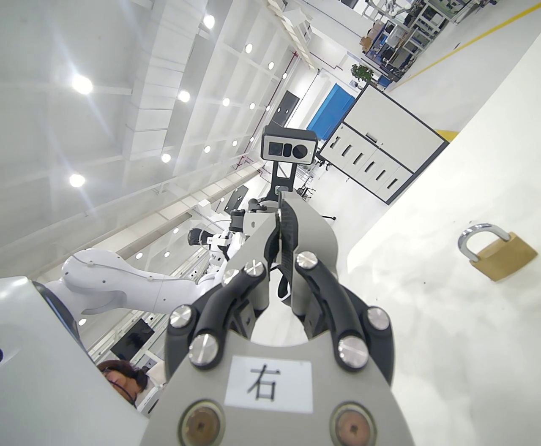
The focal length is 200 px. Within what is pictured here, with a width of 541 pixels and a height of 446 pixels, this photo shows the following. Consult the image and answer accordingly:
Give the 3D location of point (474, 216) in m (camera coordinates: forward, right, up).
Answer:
(0.243, 0.252, -0.009)

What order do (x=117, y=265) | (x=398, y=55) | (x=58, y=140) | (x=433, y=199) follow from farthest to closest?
1. (x=398, y=55)
2. (x=58, y=140)
3. (x=117, y=265)
4. (x=433, y=199)

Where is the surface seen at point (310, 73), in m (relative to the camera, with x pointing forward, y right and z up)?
(5.677, 1.058, 3.861)

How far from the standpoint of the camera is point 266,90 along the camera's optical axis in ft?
18.647

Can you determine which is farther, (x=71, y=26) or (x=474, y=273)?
(x=71, y=26)

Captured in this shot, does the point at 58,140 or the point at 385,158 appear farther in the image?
the point at 58,140

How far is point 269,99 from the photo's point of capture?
19.650 feet

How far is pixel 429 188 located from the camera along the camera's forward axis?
0.364 m

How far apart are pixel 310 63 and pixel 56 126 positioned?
5787 mm

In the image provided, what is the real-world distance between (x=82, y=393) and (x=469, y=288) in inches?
20.25

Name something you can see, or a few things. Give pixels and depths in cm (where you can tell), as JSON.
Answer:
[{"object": "grey drawer cabinet", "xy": [372, 157], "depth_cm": 161.3}, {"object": "brass padlock", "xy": [501, 255]}, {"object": "white table", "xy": [423, 346], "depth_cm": 20.6}]

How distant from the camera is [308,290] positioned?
0.264 ft

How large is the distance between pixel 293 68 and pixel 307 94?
84.7 cm

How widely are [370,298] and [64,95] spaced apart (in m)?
3.877

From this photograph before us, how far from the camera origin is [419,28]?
3.779 metres

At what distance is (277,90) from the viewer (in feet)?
19.422

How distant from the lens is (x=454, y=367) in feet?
0.544

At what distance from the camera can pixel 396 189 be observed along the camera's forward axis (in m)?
1.668
